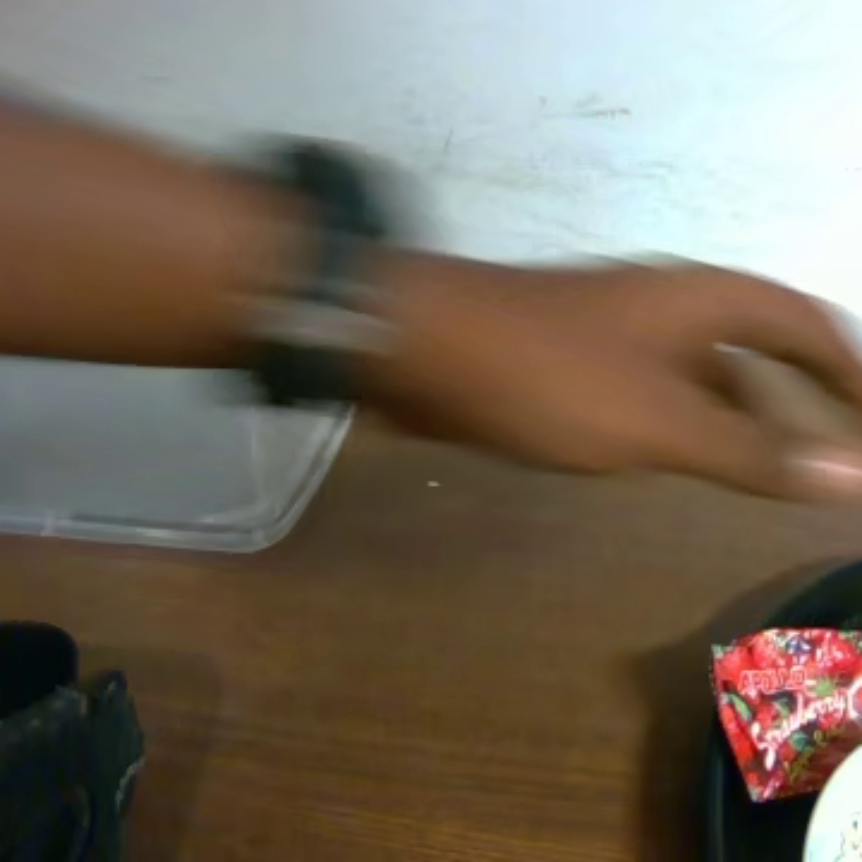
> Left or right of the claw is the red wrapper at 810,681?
Right
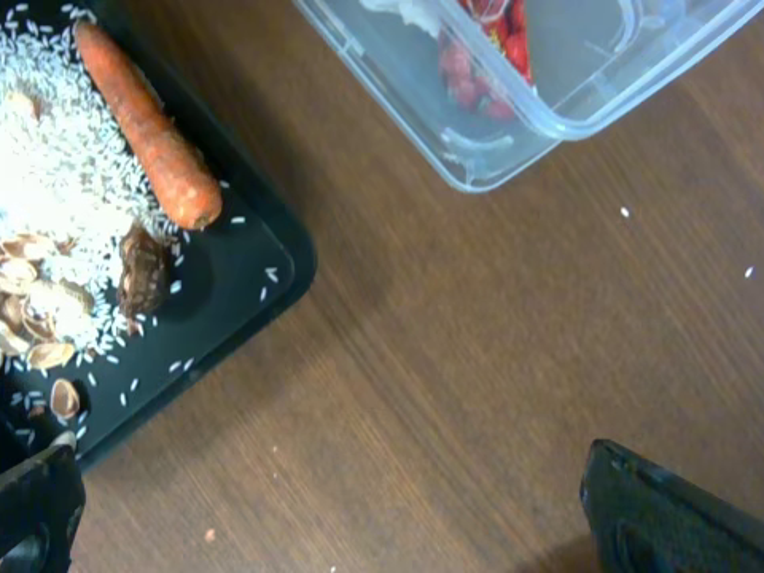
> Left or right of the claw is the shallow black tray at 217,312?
Left
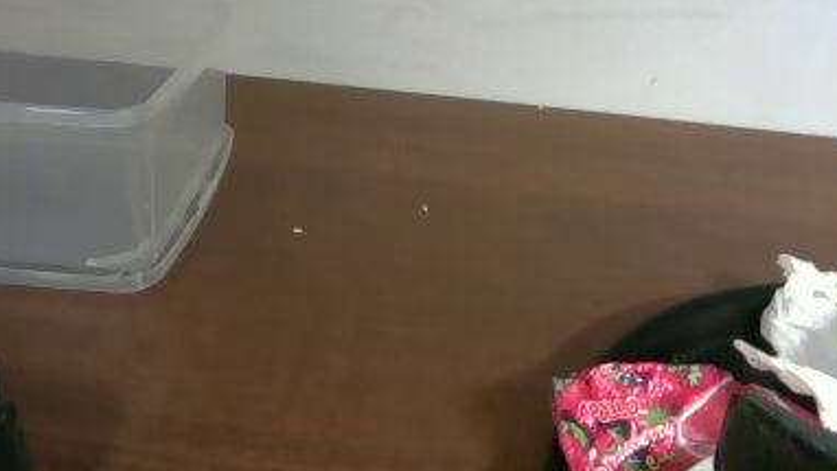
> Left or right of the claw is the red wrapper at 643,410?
Right
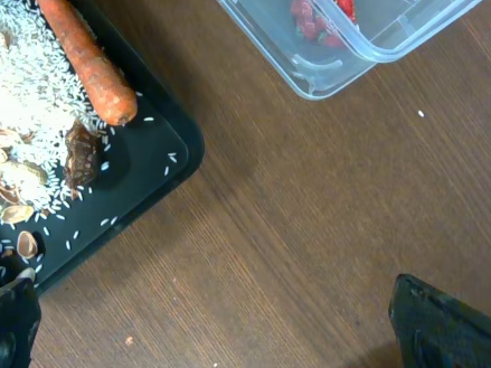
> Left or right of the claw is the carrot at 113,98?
Left
